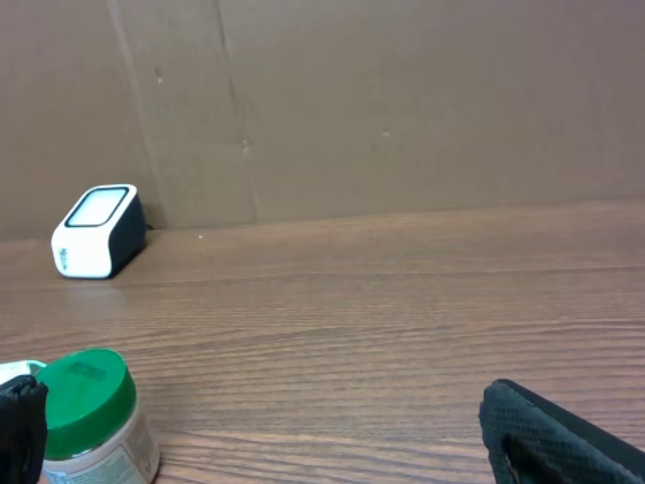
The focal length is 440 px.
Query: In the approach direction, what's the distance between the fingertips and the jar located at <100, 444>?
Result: 10.2 cm.
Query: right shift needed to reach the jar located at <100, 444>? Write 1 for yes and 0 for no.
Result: 0
